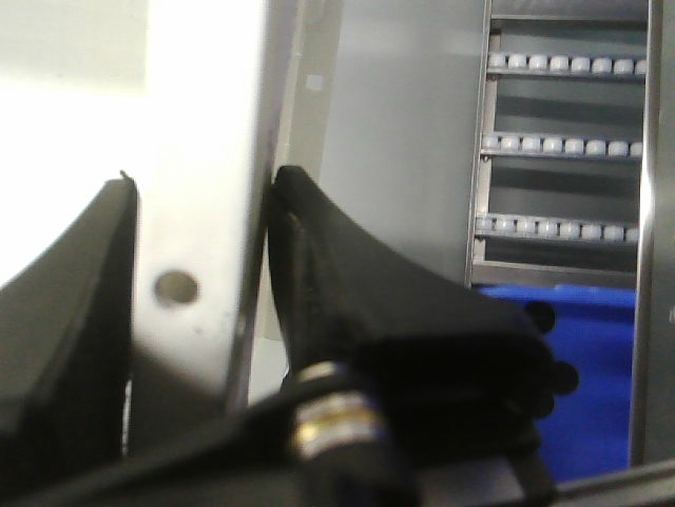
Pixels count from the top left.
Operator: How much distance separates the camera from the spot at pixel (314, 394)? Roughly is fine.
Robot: 0.06 metres
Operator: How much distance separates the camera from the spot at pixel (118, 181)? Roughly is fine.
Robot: 0.11 metres
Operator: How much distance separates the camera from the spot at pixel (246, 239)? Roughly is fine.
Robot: 0.09 metres
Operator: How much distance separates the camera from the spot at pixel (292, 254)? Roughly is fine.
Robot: 0.10 metres
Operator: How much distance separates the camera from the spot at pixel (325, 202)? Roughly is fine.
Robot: 0.10 metres
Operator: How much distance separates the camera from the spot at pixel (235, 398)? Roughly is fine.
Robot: 0.10 metres
